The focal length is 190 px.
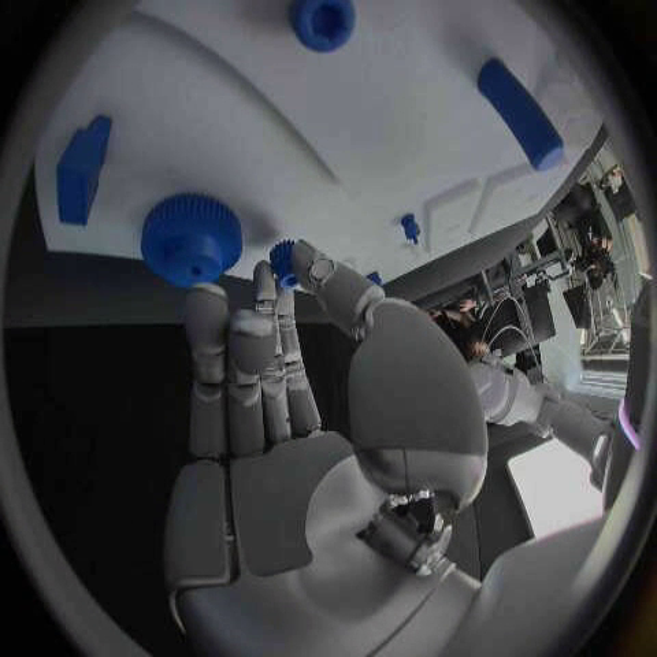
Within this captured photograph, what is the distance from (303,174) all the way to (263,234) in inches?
1.89

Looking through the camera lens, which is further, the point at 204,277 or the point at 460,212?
the point at 460,212

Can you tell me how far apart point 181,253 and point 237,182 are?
4.1 centimetres

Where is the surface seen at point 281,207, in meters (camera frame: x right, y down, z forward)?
(-0.026, -0.060, 0.103)

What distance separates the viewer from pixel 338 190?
4.06 inches

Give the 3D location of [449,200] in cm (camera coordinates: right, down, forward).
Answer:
(10.5, -8.6, 11.9)

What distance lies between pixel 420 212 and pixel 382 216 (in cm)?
4.0

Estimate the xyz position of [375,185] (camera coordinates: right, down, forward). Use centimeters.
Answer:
(3.4, -7.3, 10.2)

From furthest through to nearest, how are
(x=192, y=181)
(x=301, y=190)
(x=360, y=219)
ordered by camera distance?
(x=360, y=219) > (x=301, y=190) > (x=192, y=181)

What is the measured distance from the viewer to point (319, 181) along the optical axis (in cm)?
9.3

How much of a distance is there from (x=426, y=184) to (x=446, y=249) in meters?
0.17

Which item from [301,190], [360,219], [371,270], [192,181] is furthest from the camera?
[371,270]

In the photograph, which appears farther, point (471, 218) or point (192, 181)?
point (471, 218)

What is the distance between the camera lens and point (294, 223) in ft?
0.40

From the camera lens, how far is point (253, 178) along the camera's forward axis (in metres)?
0.08

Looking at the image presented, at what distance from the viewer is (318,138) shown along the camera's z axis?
62 mm

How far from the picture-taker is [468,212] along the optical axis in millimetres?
140

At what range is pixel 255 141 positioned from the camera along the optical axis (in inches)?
2.43

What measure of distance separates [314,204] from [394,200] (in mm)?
62

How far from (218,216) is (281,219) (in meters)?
0.04

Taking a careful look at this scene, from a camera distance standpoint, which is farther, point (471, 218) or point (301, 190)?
point (471, 218)

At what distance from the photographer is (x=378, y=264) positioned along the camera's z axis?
0.23 metres

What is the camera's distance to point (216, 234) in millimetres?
86
